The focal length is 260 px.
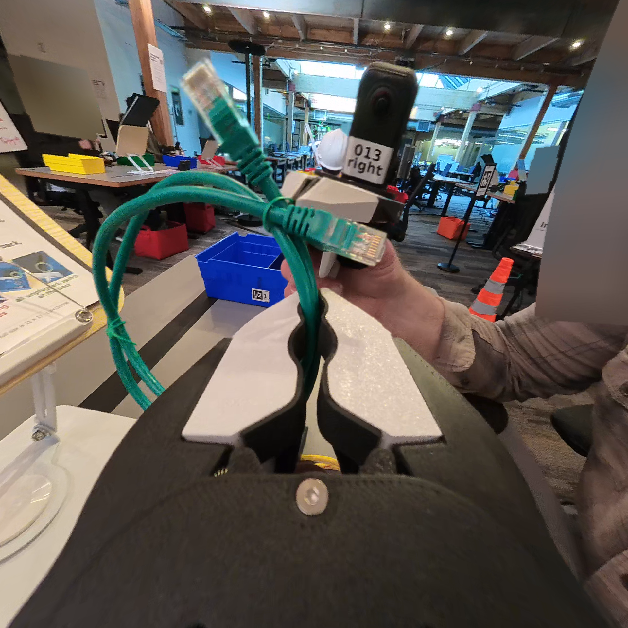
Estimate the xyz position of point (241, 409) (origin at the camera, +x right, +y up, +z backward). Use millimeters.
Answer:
(-19, -25, -69)

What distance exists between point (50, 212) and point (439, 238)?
5551 mm

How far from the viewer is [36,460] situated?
0.941ft

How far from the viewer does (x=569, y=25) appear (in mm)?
2907

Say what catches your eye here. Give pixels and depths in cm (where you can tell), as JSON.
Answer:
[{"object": "tilted wooden board", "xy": [98, 321], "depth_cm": 26.2}, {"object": "coiled green ethernet cord", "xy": [305, 271]}, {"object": "blue bin", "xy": [245, 268], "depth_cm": 55.0}]

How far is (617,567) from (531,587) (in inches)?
12.94

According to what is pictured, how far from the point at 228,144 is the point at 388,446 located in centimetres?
10.5

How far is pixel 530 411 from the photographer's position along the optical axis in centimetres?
142.8

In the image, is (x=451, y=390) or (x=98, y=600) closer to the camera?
(x=98, y=600)

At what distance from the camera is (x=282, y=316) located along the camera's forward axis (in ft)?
0.34

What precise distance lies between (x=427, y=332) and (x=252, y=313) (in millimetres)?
385

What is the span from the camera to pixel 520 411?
4.656 ft

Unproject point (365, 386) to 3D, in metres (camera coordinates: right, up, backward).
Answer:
(0.015, -0.021, -0.076)

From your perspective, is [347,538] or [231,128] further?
[231,128]

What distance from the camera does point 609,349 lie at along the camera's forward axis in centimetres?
29.7

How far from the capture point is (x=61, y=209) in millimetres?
3540

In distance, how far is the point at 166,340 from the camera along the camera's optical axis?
483mm

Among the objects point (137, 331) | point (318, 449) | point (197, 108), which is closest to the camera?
point (197, 108)
